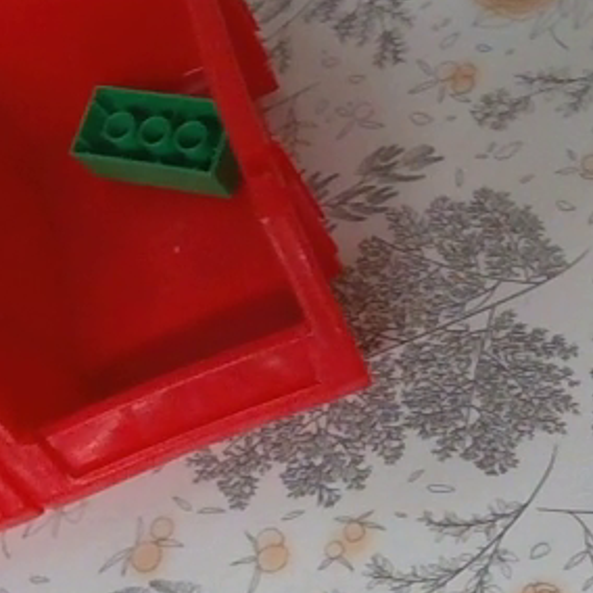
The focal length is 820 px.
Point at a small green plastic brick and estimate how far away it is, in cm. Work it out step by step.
Location: (147, 138)
Opposite edges: (152, 183), (166, 95)
Size in the image = sqrt((166 - 152)^2 + (183 - 95)^2) = 89 px
True size: about 3.6 cm
Depth = focal length * true size / size in the image = 820 * 3.6 / 89 = 33.2 cm
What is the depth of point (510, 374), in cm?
28.6
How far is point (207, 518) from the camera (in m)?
0.292
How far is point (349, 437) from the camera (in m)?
0.290
